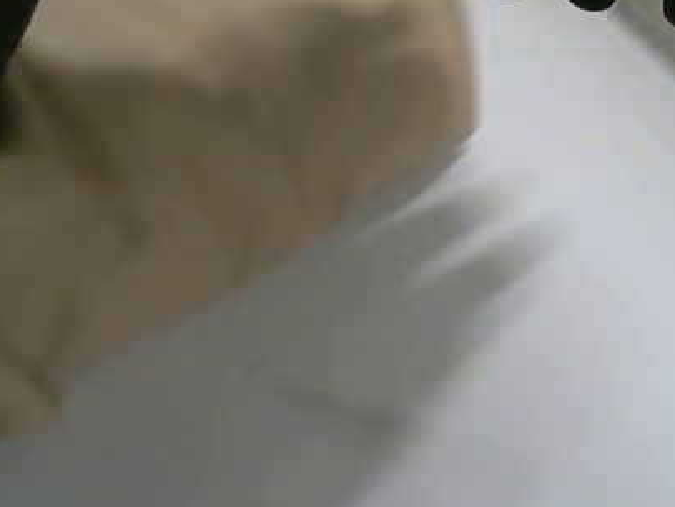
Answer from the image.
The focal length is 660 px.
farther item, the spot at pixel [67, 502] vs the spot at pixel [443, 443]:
the spot at pixel [443, 443]
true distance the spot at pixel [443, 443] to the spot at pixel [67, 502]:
9.3cm
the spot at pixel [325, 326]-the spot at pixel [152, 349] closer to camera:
the spot at pixel [152, 349]
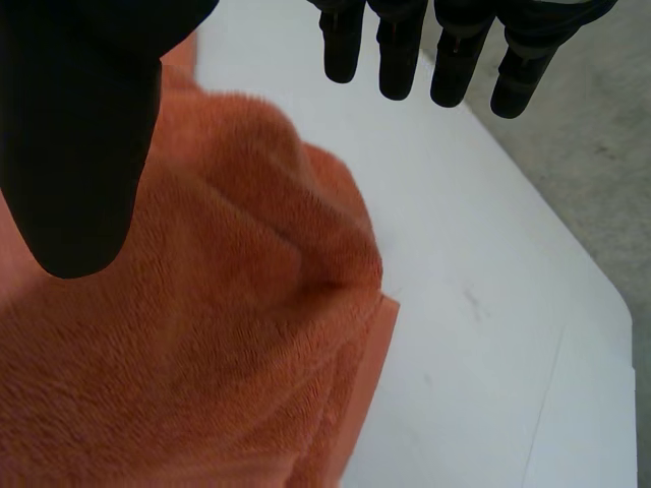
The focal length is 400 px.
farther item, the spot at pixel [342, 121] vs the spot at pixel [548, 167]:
the spot at pixel [548, 167]
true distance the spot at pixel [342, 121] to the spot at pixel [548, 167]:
42.2cm
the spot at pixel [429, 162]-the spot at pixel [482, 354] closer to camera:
the spot at pixel [482, 354]
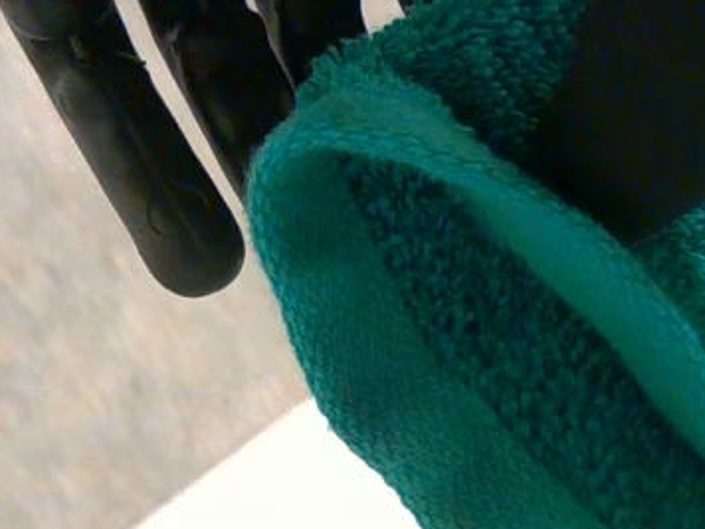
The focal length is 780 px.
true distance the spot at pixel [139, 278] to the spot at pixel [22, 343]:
10.1cm
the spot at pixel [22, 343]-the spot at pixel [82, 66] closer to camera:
the spot at pixel [82, 66]
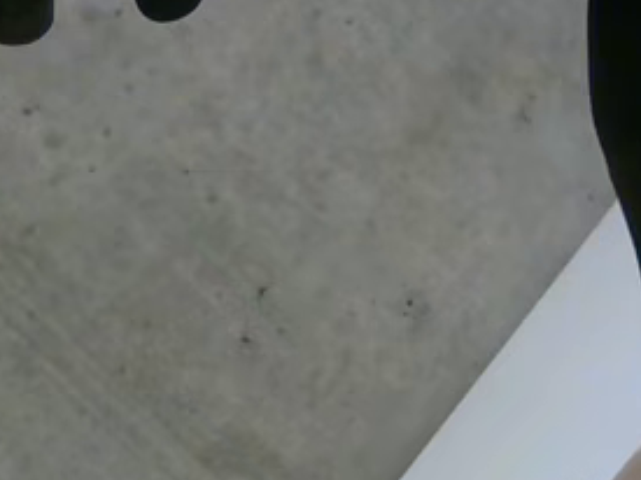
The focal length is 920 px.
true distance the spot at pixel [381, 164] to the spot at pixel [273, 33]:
13.3cm
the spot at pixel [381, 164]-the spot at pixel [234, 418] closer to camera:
the spot at pixel [234, 418]
